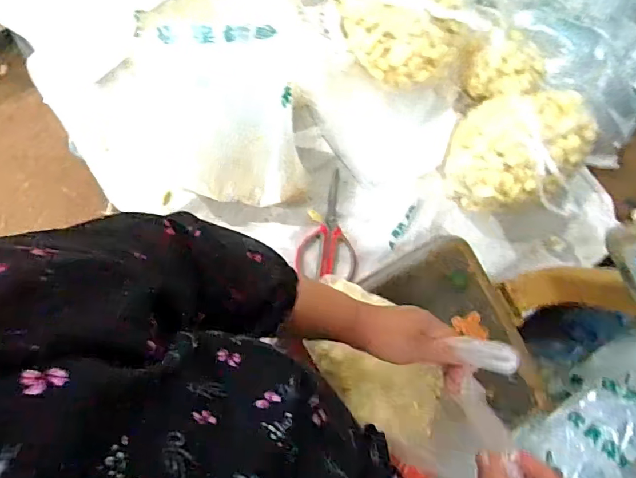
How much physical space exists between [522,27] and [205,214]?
588mm

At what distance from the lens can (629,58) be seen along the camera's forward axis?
0.77 meters

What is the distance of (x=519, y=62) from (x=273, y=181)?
1.319ft

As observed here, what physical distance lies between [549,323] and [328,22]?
2.338ft

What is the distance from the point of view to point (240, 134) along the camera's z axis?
2.014ft

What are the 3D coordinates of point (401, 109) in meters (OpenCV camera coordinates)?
(0.137, -0.218, 0.763)

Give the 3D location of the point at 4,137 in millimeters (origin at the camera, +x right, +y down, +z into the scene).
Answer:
(-859, -278, 1153)

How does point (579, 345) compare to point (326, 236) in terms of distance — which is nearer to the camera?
point (326, 236)

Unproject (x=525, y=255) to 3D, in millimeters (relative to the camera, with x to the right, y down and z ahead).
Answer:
(363, 27, 846)

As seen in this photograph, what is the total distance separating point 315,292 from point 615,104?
26.14 inches

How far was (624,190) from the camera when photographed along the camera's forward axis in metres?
0.95

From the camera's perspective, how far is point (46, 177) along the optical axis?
1187mm

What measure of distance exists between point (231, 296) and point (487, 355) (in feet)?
0.79

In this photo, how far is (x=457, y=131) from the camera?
2.427 ft

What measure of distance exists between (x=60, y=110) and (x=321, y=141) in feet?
1.34

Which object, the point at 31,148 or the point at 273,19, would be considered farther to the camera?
the point at 31,148

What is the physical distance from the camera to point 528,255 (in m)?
0.85

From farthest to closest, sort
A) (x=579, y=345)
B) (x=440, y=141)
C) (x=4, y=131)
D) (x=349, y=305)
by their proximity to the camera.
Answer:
(x=4, y=131) → (x=579, y=345) → (x=440, y=141) → (x=349, y=305)

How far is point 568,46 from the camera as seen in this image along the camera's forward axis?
0.76 meters

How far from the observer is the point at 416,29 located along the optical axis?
64.9 centimetres

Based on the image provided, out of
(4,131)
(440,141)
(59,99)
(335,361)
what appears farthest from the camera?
(4,131)

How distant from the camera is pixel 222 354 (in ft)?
0.78

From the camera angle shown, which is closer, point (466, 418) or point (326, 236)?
point (466, 418)
